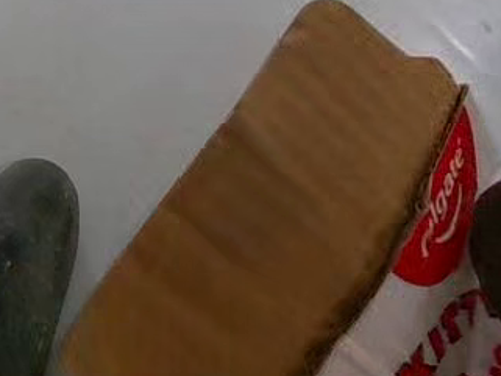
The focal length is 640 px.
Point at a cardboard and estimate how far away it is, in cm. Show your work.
Position in the image: (262, 253)
Edges: (167, 193), (359, 310)
Apparent size = √((359 - 167)² + (310 - 193)²) = 225 px
Real size ≈ 3.6 cm
Depth = focal length × real size / apparent size = 640 × 3.6 / 225 = 10.2 cm
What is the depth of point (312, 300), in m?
0.097
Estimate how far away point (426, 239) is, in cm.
10.6
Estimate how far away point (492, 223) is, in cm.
10.2
